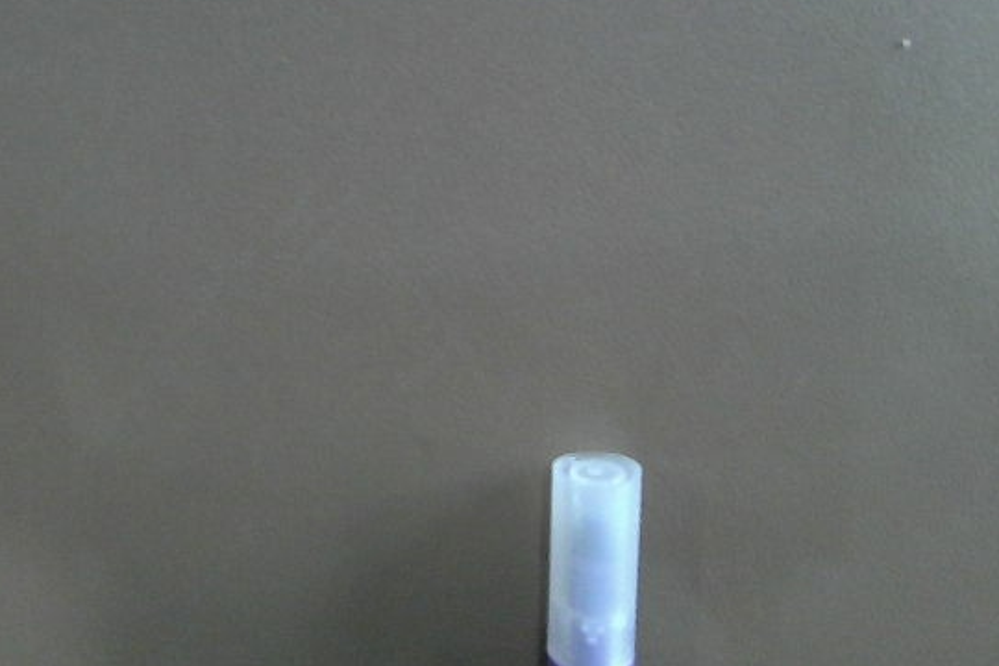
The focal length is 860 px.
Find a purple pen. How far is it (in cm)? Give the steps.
Position in the image: (594, 487)
Edge pixels: (550, 566), (637, 569)
Apparent span = √((637 - 550)² + (569 - 566)²) = 87 px
Physical span ≈ 1.5 cm
Distance from the camera = focal length × physical span / apparent span = 860 × 1.5 / 87 = 14.8 cm
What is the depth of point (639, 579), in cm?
16.0
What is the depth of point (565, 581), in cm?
14.9
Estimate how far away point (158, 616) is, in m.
0.159
